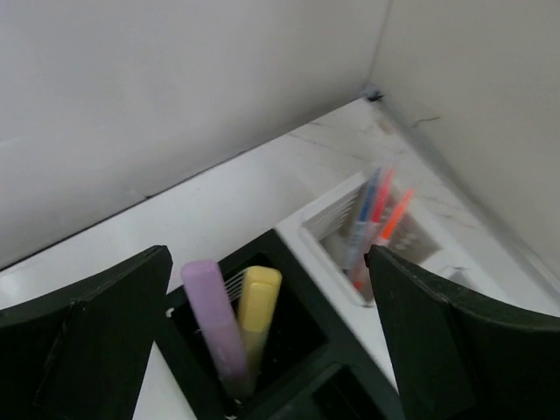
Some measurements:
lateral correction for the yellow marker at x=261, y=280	left by 8 mm
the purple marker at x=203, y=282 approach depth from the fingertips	17 mm
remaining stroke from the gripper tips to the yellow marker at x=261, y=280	27 mm
